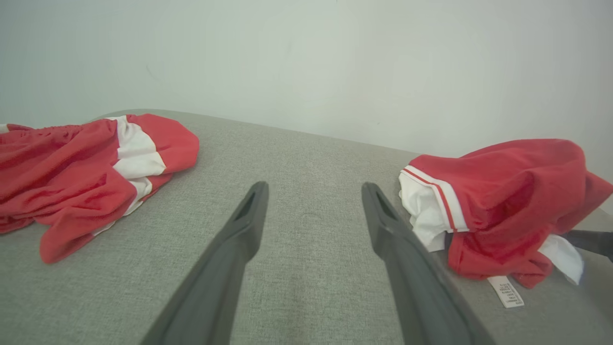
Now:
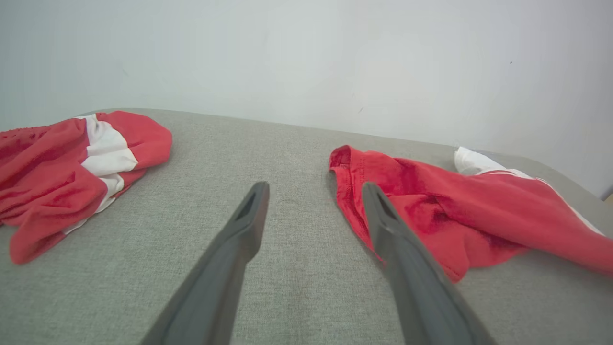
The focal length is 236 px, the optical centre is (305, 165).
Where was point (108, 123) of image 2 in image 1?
[138, 126]
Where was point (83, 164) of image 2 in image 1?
[115, 166]
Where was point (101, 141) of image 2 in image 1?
[131, 143]
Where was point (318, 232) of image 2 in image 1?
[341, 249]
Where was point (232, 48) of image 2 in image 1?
[257, 55]
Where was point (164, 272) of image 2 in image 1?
hidden
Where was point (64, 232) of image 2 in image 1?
[93, 233]
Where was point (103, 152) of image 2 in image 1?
[133, 154]
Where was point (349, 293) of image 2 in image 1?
[373, 316]
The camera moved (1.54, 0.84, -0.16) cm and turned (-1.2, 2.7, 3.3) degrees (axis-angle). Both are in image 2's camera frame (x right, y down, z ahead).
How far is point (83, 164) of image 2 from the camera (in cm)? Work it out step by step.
In image 1: (115, 166)
Lens distortion: too large to triangulate
Depth by eye ≈ 20.8 cm
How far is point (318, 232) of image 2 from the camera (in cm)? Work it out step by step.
In image 1: (341, 249)
Lens distortion: small
With the camera's turn undone = (341, 249) rotated by (1.2, -2.7, -3.3) degrees = (334, 241)
Parallax in x = 334 - 318 = 16 px
Pixels from centre = 334 - 305 = 29 px
Depth = (focal length * move right - pixels from centre * move ahead) / parallax = (236 * 1.54 - 29 * (-0.16)) / 16 = (363.44 - (-4.64)) / 16 = 368.08 / 16 = 23.0 cm
